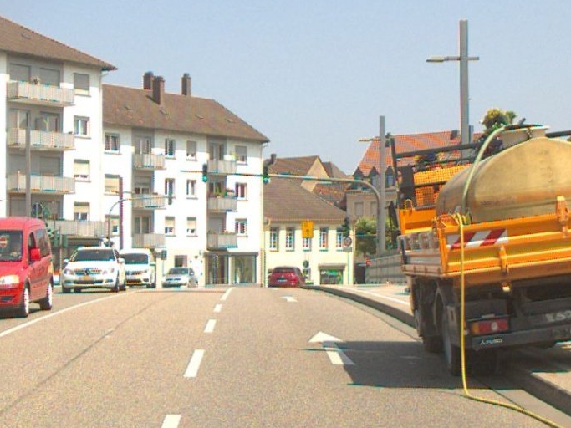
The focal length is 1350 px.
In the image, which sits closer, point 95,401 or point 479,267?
point 95,401

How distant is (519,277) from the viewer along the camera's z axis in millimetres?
13841

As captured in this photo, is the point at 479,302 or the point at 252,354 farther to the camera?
the point at 252,354

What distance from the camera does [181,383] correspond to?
42.5 feet

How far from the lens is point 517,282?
13116mm

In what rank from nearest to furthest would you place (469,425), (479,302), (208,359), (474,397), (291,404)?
(469,425)
(291,404)
(474,397)
(479,302)
(208,359)

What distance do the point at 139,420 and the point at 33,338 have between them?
844 cm

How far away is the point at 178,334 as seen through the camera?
62.2 feet

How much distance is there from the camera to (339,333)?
19885 mm

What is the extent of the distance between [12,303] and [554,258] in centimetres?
1275

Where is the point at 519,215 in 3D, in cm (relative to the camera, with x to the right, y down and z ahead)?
(228, 1, 1341)

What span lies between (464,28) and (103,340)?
22060 millimetres

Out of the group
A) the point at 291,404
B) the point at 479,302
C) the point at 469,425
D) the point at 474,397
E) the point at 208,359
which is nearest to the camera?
the point at 469,425

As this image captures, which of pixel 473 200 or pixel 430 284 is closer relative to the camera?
pixel 473 200

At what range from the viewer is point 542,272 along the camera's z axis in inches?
525

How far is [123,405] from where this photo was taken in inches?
446

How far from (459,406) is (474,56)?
2672 centimetres

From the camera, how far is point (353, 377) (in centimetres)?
1376

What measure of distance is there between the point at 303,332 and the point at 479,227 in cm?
722

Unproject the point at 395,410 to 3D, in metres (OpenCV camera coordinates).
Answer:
(0.92, 1.55, 11.33)

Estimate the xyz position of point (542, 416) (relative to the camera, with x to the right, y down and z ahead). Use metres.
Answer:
(2.06, 1.56, 11.08)

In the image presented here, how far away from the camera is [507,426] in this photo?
415 inches

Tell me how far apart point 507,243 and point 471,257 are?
0.36 m
